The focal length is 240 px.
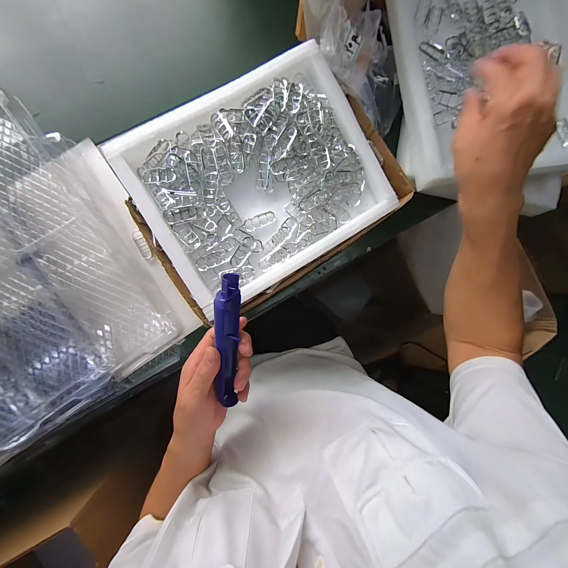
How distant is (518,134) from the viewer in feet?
0.763

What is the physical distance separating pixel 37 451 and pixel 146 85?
766 mm

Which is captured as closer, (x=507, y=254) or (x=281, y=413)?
(x=507, y=254)

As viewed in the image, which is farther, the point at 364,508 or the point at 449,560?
the point at 364,508

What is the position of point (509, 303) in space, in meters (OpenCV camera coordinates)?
(0.291, 0.026, 0.311)

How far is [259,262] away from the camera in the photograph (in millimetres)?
375

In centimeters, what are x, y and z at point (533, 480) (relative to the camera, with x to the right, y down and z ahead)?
(20.2, 15.9, 19.5)

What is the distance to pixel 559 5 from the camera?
386mm

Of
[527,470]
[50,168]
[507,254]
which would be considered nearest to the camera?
[527,470]

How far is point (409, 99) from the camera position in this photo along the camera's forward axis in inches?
15.02

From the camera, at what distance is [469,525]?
0.179 m

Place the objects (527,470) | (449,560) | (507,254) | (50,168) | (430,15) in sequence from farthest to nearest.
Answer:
1. (430,15)
2. (50,168)
3. (507,254)
4. (527,470)
5. (449,560)

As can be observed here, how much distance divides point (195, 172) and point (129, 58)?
426 millimetres

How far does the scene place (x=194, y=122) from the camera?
1.166ft

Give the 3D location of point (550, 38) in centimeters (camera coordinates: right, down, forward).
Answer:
(43.4, -40.0, 39.2)

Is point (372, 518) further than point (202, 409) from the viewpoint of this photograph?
No

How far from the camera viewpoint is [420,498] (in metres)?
0.206

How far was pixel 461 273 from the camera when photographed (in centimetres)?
33.7

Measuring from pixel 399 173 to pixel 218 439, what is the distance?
0.540 m

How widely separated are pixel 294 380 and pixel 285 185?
1.119ft

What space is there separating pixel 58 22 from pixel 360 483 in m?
0.842

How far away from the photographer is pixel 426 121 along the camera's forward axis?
36.6 centimetres

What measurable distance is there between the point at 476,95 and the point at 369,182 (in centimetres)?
15.6
